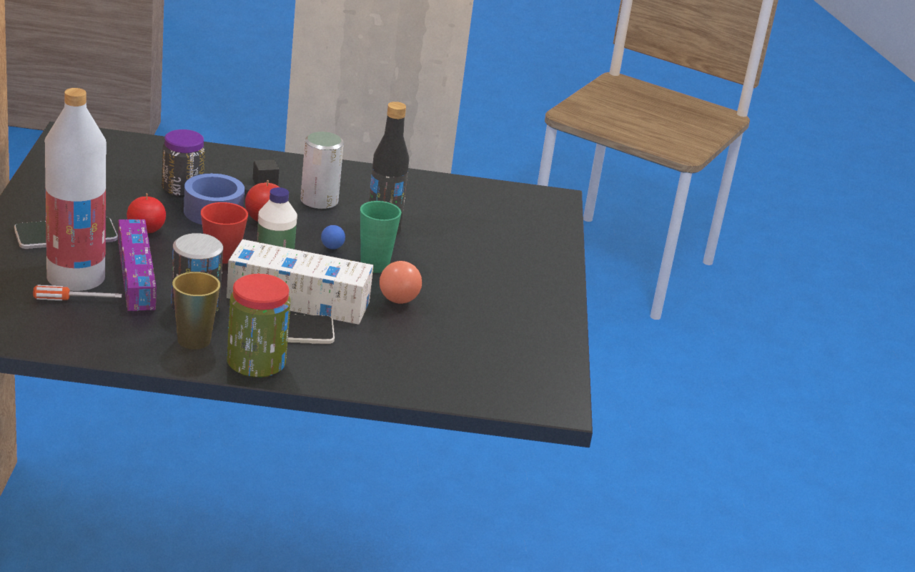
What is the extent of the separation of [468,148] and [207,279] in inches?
104.97

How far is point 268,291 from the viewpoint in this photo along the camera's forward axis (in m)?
2.210

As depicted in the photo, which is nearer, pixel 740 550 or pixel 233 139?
pixel 740 550

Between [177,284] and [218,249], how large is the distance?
9.2cm

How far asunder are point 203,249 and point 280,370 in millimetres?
223

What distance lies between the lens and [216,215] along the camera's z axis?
2.534m

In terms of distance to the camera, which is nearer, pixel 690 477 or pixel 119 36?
pixel 690 477

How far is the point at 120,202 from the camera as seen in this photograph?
265.1cm

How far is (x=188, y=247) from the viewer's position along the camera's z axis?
233.0 centimetres

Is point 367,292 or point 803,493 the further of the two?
point 803,493

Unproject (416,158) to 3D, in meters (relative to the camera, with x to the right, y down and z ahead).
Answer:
(-0.117, -0.364, 4.465)

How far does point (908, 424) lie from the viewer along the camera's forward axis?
383.8 cm

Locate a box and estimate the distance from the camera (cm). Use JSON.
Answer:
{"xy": [136, 265], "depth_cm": 239.9}

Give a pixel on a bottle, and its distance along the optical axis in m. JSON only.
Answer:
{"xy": [277, 220], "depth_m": 2.465}

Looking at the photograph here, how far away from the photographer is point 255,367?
2236mm

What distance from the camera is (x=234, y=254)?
240.9 cm

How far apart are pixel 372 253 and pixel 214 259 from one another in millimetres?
302

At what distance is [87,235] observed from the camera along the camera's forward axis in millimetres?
2353

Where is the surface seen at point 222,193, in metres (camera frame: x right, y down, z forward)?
(-0.403, -0.159, 2.684)
